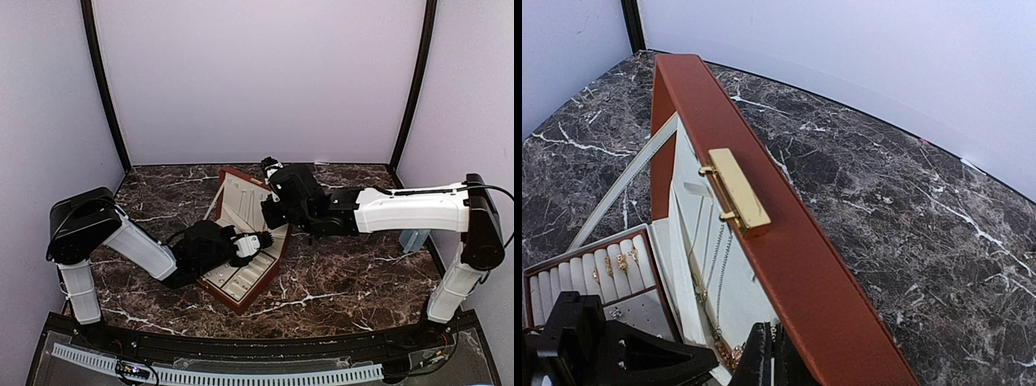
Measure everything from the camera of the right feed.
> For this image, determine the depth of the brass clasp located at (734, 189).
About 9.1 centimeters.
> For this image, determine the depth of point (847, 242).
About 32.4 centimeters.
> For this image, determine the depth of point (715, 62).
About 57.6 centimeters.
